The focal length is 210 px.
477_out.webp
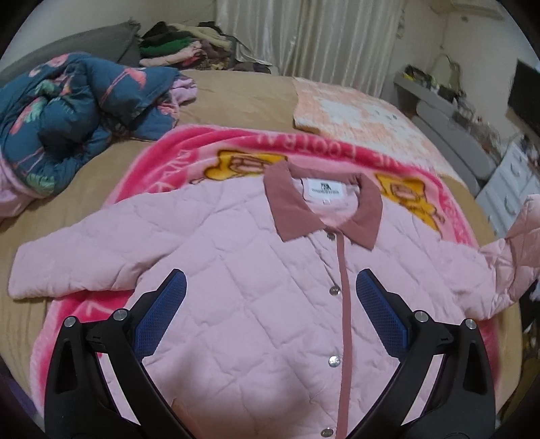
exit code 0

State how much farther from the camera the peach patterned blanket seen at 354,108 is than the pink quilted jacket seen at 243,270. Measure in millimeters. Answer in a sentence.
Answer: The range offset of the peach patterned blanket seen at 354,108 beyond the pink quilted jacket seen at 243,270 is 638 mm.
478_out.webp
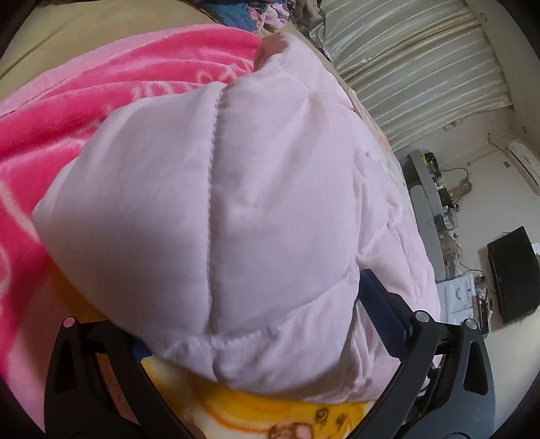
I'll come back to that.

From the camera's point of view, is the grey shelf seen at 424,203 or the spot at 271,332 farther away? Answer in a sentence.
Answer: Between the spot at 271,332 and the grey shelf seen at 424,203, the object deeper in the scene is the grey shelf seen at 424,203.
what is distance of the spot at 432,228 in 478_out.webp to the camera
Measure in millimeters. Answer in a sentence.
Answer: The spot at 432,228 in 478_out.webp lies at roughly 1469 mm from the camera.
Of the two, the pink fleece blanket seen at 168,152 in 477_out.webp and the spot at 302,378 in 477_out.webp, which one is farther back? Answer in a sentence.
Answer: Comparing how far the pink fleece blanket seen at 168,152 in 477_out.webp and the spot at 302,378 in 477_out.webp are from the camera, the farther is the pink fleece blanket seen at 168,152 in 477_out.webp.
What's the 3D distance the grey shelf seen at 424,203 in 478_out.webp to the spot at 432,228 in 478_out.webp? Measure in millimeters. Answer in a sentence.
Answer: A straight line from the grey shelf seen at 424,203 in 478_out.webp to the spot at 432,228 in 478_out.webp would be 337 mm long.
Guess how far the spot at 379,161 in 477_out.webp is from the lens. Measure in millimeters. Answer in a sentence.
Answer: Along the camera's viewing axis, the spot at 379,161 in 477_out.webp is 498 mm out.
